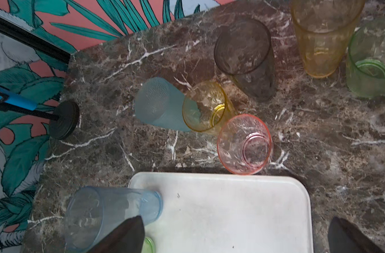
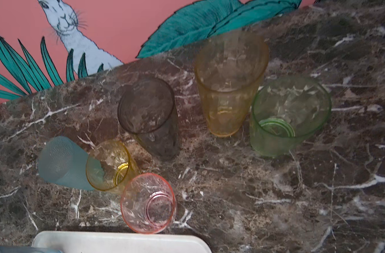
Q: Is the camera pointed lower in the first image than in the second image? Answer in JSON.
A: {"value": "yes"}
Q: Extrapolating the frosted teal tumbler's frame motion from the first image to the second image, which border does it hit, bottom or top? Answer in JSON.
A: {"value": "bottom"}
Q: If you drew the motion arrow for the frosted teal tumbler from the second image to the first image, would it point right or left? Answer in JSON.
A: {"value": "right"}
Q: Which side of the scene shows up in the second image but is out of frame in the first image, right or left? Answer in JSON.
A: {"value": "right"}
